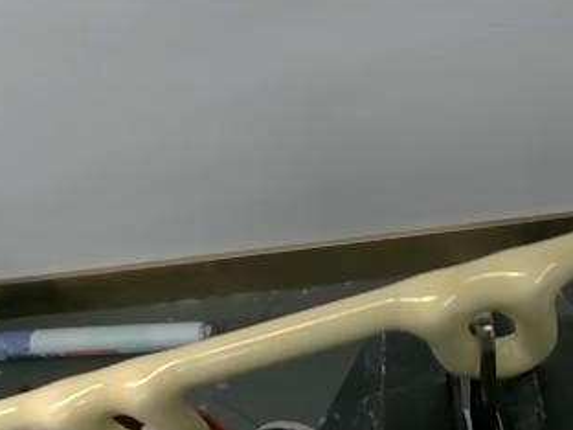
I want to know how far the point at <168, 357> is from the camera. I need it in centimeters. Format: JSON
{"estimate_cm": 8.1}
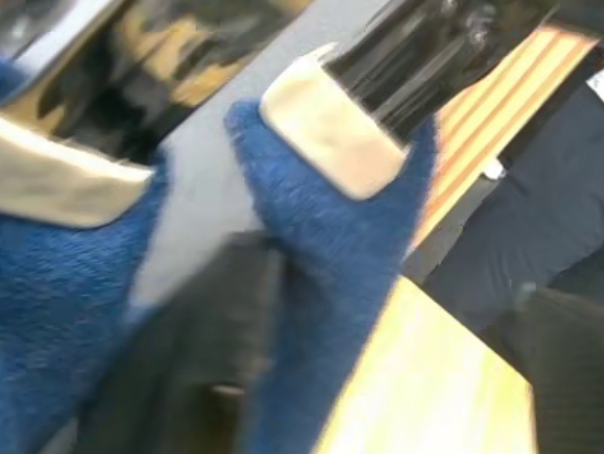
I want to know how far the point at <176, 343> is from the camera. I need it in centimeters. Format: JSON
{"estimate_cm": 7.0}
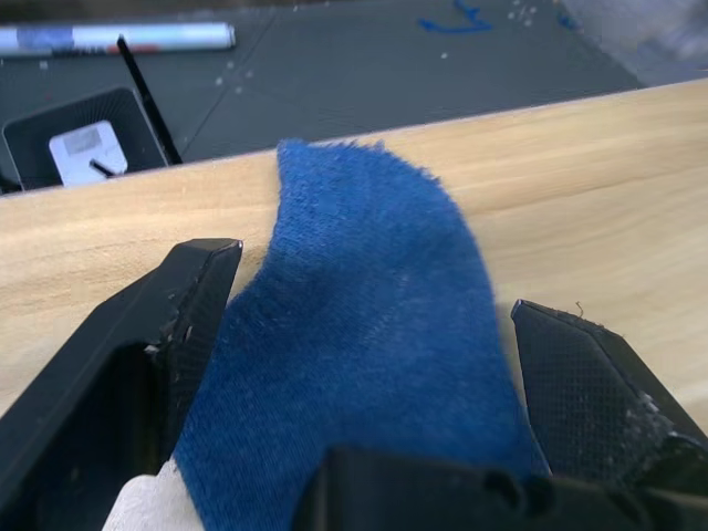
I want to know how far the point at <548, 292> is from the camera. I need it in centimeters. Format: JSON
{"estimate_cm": 13.1}
